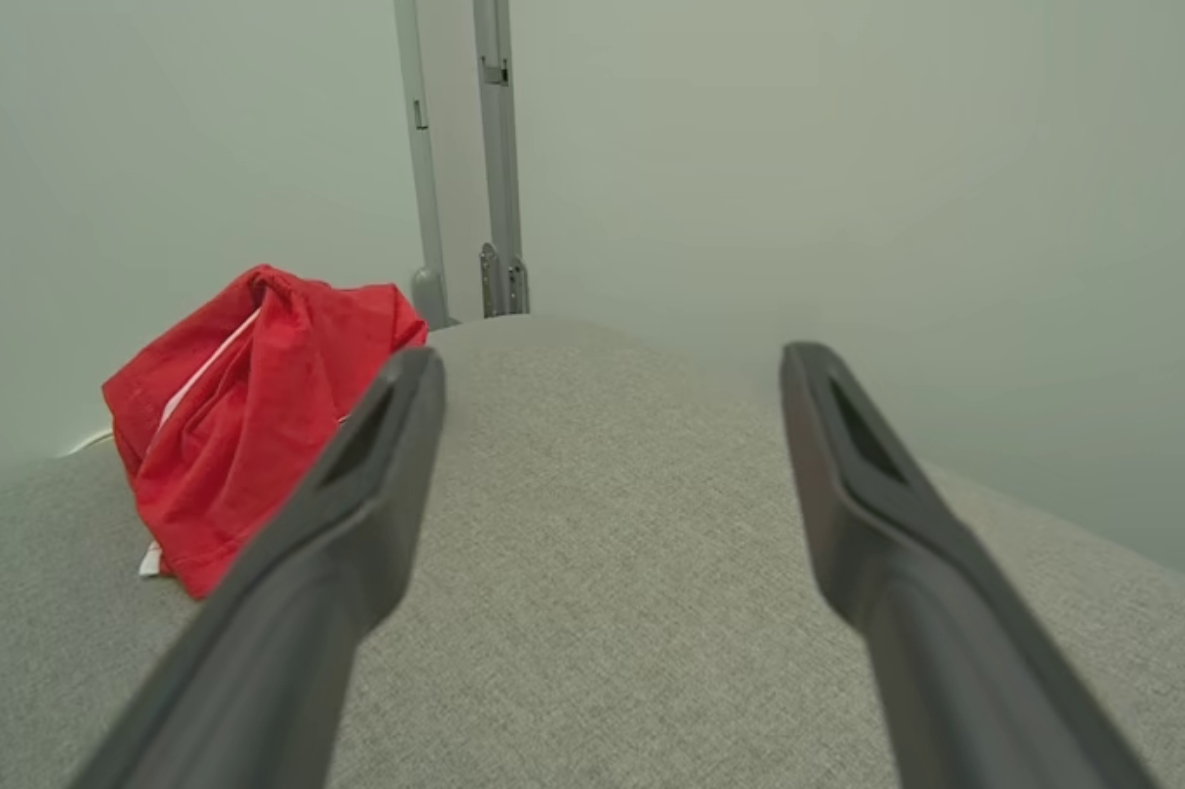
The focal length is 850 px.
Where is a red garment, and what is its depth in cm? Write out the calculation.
Location: (229, 411)
Endpoints: (138, 508), (329, 286)
Apparent span = √((329 − 138)² + (508 − 286)²) = 293 px
True span ≈ 12.8 cm
Depth = focal length × true span ÷ apparent span = 850 × 12.8 ÷ 293 = 37.1 cm
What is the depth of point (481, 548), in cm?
36.9
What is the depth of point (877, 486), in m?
0.084
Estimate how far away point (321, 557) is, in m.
0.078
